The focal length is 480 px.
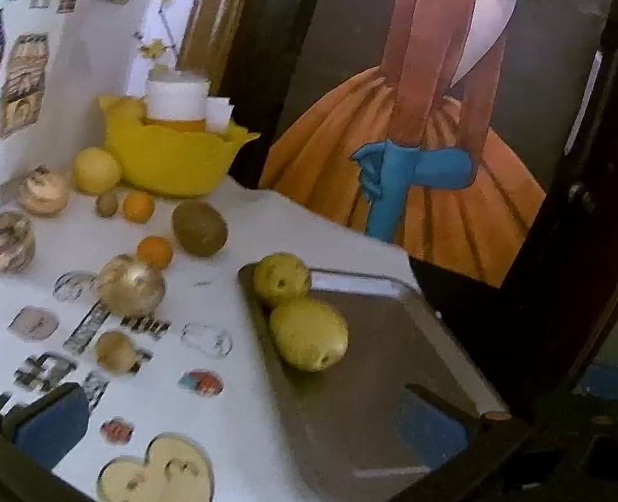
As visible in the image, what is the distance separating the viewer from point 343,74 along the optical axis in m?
0.887

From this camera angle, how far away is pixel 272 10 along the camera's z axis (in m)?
0.840

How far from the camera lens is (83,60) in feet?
1.616

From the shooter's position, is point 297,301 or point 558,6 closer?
point 297,301

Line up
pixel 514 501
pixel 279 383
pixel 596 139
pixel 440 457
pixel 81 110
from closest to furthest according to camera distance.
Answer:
pixel 514 501, pixel 440 457, pixel 279 383, pixel 81 110, pixel 596 139

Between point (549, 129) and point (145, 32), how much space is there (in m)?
0.809

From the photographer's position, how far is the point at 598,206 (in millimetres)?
898

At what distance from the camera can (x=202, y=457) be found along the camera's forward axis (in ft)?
0.821

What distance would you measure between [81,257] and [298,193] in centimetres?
62.5

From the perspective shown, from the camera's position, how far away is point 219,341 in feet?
1.190

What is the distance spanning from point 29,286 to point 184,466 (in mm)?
197

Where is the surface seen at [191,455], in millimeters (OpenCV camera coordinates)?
(-64, 116, 248)

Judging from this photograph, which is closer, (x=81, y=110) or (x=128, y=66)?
(x=81, y=110)

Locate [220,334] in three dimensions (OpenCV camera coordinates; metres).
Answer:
(-0.069, 0.066, 0.371)

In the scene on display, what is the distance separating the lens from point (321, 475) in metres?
0.262

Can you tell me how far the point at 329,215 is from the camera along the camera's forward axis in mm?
997

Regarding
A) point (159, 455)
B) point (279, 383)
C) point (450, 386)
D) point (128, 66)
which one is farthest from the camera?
point (128, 66)

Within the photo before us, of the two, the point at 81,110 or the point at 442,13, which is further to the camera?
the point at 442,13

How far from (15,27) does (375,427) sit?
449mm

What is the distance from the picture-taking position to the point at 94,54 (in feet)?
1.692

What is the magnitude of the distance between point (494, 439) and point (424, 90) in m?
0.904

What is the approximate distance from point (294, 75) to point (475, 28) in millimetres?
380

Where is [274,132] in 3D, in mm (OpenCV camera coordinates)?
(-65, -236, 933)
